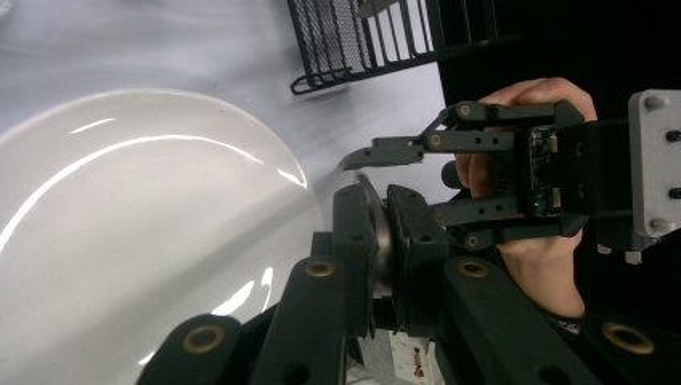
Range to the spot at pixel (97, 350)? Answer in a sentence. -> Measured from the camera, the spot at pixel (97, 350) is 17.3 cm away.
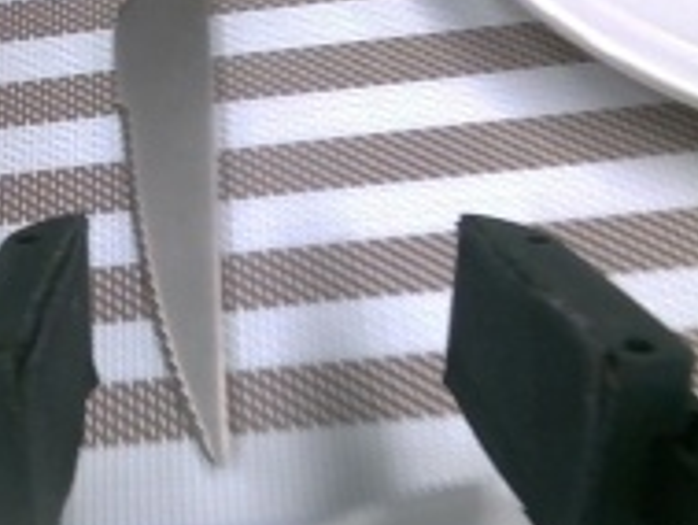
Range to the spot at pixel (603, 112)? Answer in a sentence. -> Measured from the camera, the spot at pixel (603, 112) is 16.8 cm away.
